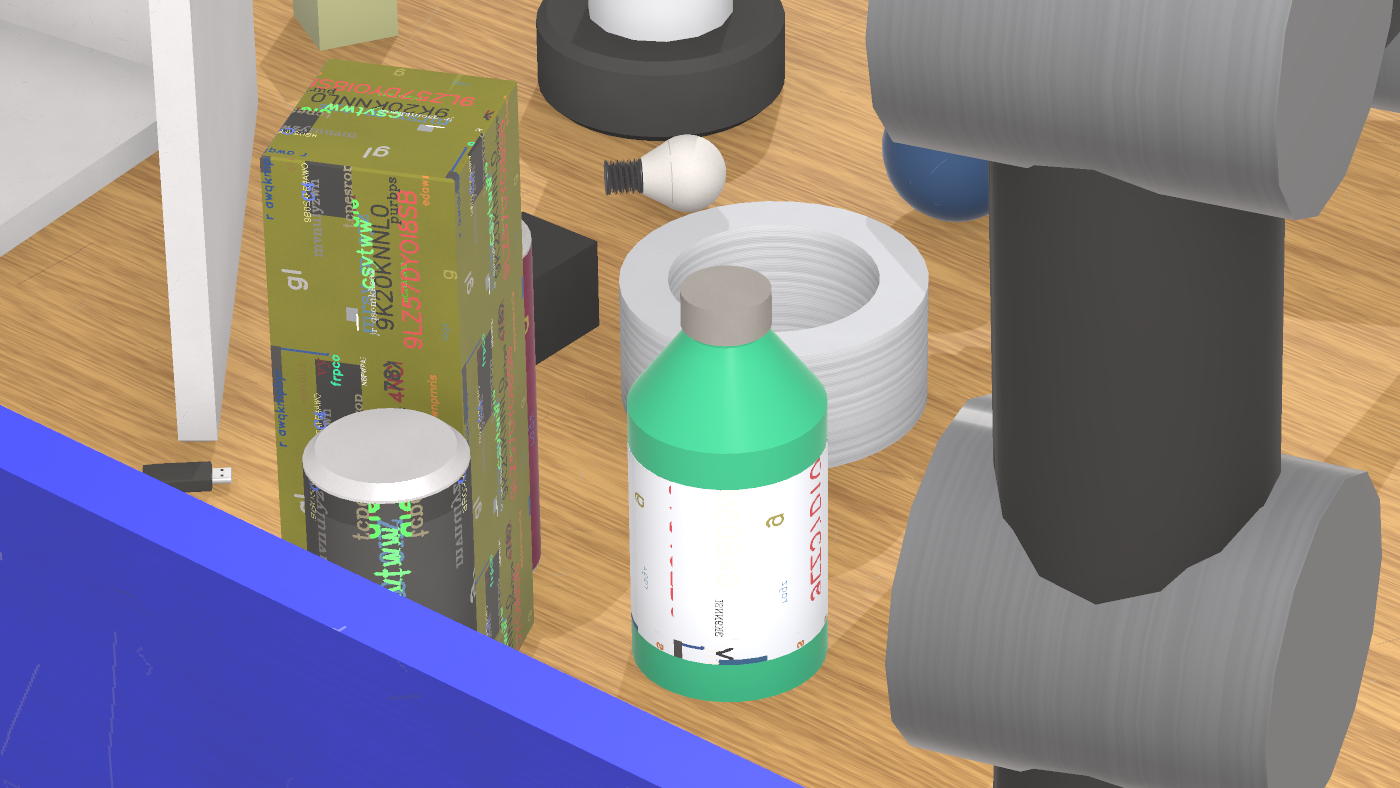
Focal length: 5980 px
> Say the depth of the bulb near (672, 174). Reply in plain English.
The camera sees the bulb near (672, 174) at a depth of 2.26 metres.
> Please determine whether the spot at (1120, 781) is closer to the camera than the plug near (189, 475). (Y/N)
Y
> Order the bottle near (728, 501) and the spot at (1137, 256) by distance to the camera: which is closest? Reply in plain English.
Of the bottle near (728, 501) and the spot at (1137, 256), the shallower in depth is the spot at (1137, 256).
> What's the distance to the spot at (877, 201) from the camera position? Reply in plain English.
The photo places the spot at (877, 201) at a depth of 2.29 metres.
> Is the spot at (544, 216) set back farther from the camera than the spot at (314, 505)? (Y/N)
Y
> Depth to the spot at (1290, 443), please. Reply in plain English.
The spot at (1290, 443) sits 2.13 metres from the camera.
